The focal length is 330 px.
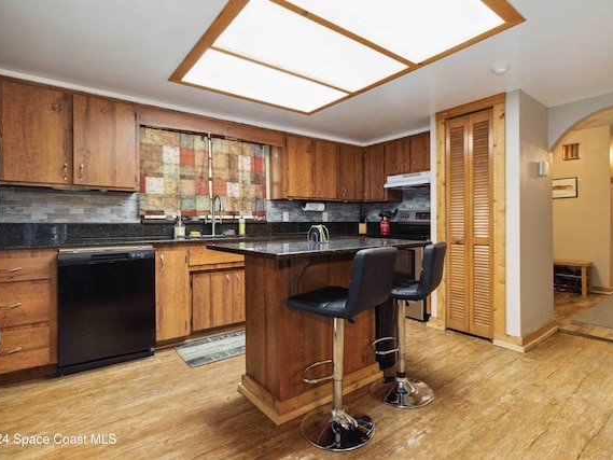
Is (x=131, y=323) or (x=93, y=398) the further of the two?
(x=131, y=323)

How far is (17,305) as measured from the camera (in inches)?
96.3

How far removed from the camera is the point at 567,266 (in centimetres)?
527

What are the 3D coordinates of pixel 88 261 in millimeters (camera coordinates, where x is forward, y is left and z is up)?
(2617, 1704, -245)

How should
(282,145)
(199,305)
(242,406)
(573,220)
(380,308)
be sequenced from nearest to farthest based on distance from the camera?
(242,406), (380,308), (199,305), (282,145), (573,220)

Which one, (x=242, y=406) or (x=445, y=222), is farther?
(x=445, y=222)

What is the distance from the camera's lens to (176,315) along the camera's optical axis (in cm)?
313

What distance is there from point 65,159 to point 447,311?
3930 mm

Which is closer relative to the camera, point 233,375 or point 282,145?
point 233,375

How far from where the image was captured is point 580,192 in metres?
5.18

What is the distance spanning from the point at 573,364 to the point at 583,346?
1.77 ft

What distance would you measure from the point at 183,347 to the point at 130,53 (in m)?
2.49

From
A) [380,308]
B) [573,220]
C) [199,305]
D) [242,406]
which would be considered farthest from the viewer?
[573,220]

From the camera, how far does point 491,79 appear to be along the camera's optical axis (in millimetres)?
2713

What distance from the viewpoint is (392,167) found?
449 centimetres

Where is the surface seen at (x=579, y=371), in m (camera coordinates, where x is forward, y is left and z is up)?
(2.50, -2.12, -1.10)

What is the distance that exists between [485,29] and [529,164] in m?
1.63

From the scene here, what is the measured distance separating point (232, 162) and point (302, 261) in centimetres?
237

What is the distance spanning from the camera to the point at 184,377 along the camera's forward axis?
8.29 ft

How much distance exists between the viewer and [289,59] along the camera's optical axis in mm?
2246

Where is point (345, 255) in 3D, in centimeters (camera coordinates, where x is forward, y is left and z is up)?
(227, -27, -18)

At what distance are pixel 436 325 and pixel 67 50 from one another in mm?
4056

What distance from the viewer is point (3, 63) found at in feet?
8.33
